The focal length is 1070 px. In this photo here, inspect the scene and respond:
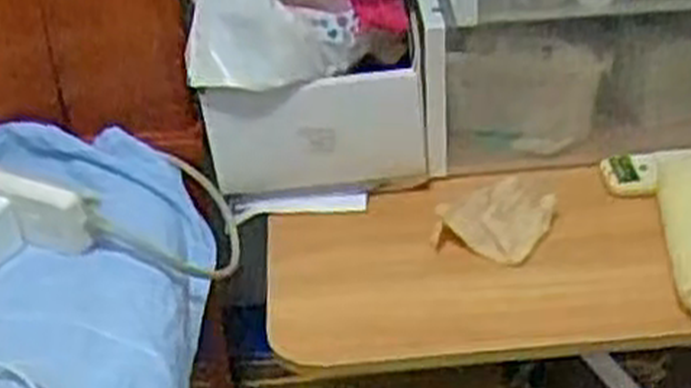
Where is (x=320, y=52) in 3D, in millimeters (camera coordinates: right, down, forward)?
(-20, -118, 900)

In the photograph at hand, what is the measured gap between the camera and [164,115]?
1059 mm

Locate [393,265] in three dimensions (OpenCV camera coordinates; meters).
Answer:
(0.041, 0.061, 0.902)

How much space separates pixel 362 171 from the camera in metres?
0.948

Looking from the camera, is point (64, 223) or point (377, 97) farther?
point (377, 97)

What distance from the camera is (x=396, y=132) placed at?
939 mm

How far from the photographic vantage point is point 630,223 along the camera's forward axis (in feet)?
2.978

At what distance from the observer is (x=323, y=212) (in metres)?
0.957

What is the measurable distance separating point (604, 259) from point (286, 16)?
0.333 metres

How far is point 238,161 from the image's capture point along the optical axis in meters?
0.942

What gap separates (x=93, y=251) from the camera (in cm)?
81.5

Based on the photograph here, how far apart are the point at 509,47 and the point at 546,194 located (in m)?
0.138

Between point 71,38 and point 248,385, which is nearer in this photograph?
point 71,38

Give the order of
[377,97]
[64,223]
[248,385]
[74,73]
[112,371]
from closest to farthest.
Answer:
[112,371], [64,223], [377,97], [74,73], [248,385]

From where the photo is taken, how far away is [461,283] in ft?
2.795

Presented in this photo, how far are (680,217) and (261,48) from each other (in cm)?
35.9

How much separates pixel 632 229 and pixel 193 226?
37.2 centimetres

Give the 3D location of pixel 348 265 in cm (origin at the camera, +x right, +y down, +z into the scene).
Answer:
(0.3, 6.0, 89.6)

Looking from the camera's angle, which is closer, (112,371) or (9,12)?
(112,371)

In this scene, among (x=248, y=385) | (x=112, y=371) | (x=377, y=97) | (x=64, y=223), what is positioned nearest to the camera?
(x=112, y=371)

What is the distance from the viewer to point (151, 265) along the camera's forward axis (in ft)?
2.708

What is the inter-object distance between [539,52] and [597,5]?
76mm

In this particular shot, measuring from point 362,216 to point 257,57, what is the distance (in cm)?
17.3
